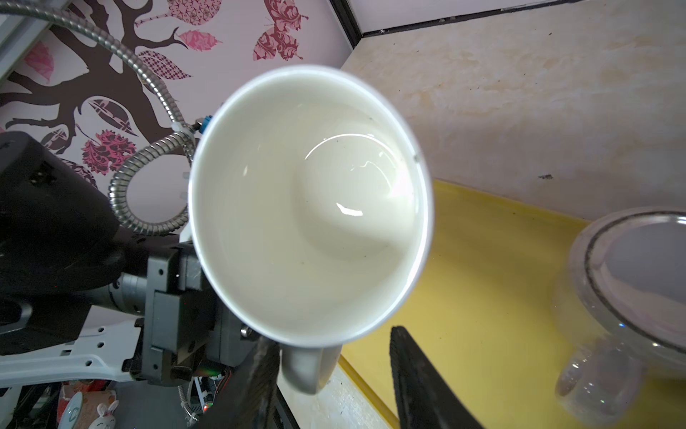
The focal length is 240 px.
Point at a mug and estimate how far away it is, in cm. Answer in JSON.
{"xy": [311, 198], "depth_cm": 12.3}
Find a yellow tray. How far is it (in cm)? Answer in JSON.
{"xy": [475, 315], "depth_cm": 26.0}
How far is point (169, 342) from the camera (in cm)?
12.3
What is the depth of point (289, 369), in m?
0.098
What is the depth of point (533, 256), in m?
0.255
